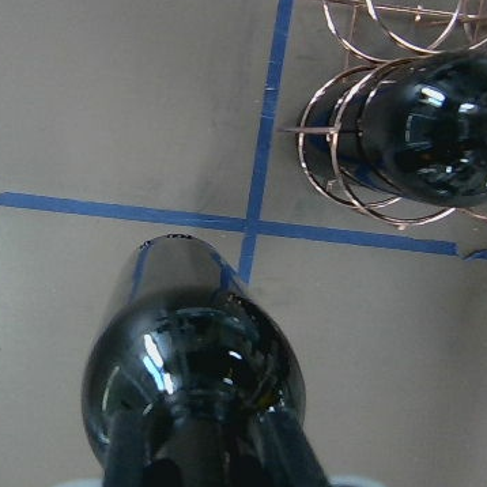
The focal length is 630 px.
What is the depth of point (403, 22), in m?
0.430
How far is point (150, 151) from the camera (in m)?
0.434
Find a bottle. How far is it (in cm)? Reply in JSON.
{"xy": [450, 125], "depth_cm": 26.4}
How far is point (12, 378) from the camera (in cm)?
45.5
